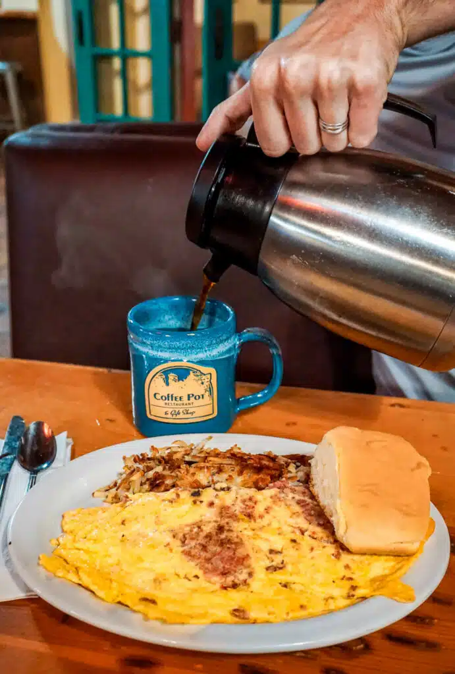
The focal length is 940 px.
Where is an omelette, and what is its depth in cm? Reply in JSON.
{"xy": [220, 555], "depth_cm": 62.2}
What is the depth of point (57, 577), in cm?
60.0
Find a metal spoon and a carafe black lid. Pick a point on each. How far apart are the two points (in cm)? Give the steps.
Metal spoon: at (37, 449), depth ≈ 72.9 cm
Carafe black lid: at (234, 201), depth ≈ 65.7 cm
Offset in the image plane ≈ 23.8 cm
Depth offset = 72.9 - 65.7 = 7.2 cm
Straight-line distance = √(offset in the image plane² + depth offset²) = √(23.8² + 7.2²) = 24.9 cm
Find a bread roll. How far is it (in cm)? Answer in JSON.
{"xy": [372, 490], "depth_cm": 64.1}
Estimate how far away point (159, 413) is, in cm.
75.6
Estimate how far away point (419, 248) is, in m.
0.640
